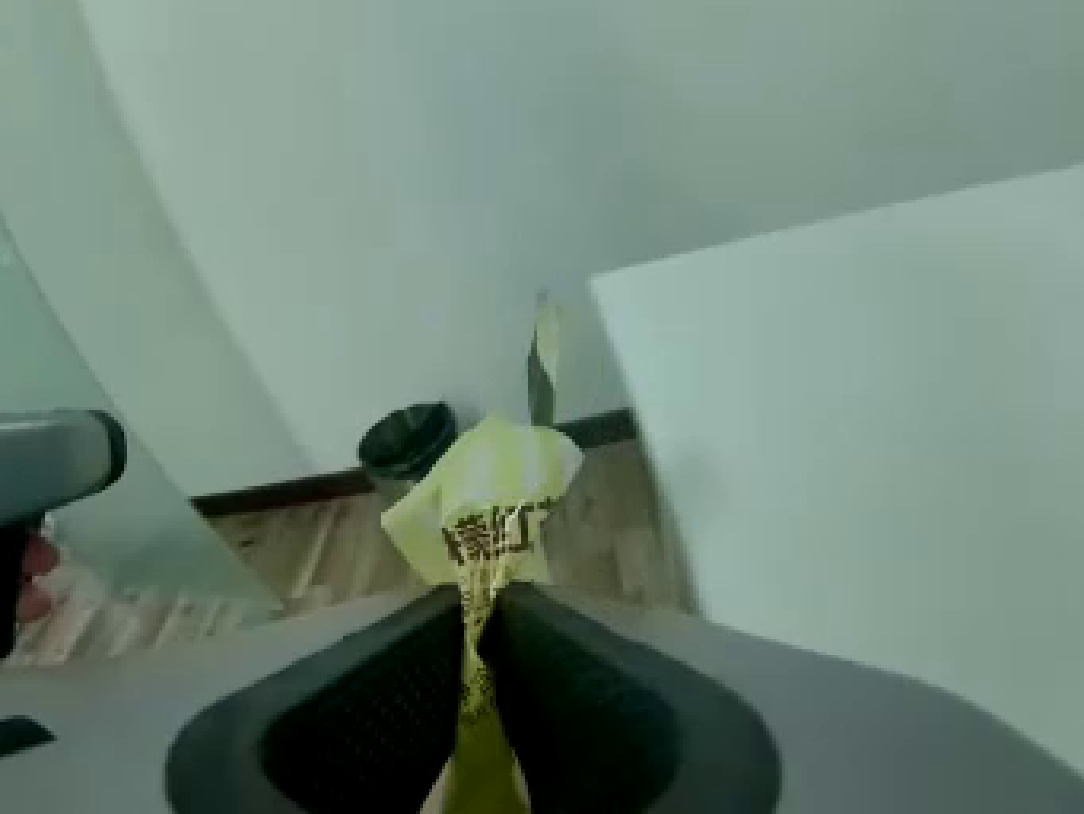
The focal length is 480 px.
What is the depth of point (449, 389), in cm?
124.6
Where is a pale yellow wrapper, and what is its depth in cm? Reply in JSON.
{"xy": [484, 494], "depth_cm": 11.3}
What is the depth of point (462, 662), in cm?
9.8
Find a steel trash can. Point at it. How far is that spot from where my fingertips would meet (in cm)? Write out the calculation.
Where the fingertips would meet: at (460, 574), depth: about 10.7 cm
Steel trash can: at (411, 440), depth: about 121.6 cm
Ahead = object depth - fingertip depth = 121.6 - 10.7 = 110.9 cm
Right of the fingertips: about -19.5 cm
Down from the fingertips: about 18.2 cm
Straight-line distance = sqrt(ahead^2 + right^2 + down^2) = sqrt(110.9^2 + (-19.5)^2 + 18.2^2) = 114.1 cm
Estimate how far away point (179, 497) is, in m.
0.942
